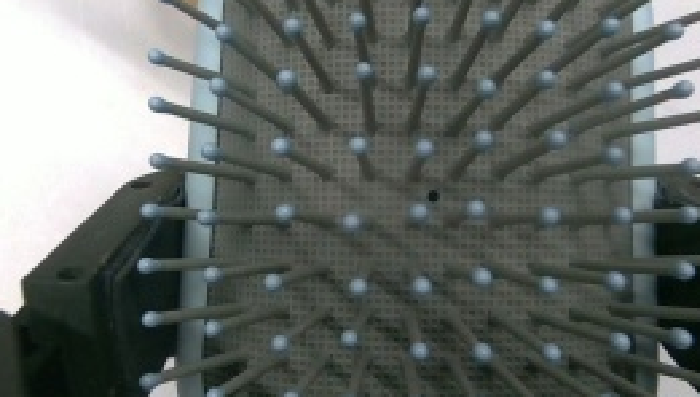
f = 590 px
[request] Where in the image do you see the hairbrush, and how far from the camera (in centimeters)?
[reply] (427, 197), 8.6 centimeters
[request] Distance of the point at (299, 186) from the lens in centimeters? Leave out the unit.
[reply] 8.6
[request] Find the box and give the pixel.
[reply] Not in frame.
